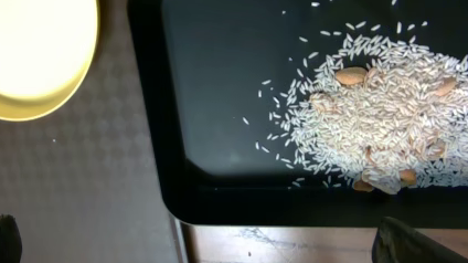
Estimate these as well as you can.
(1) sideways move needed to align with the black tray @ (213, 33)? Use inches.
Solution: right by 0.6 in
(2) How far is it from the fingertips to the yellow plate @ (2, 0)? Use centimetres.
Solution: approximately 29.6 cm
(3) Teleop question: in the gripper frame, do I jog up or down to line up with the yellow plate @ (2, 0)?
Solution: up
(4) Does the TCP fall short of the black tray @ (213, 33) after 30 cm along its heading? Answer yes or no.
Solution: no
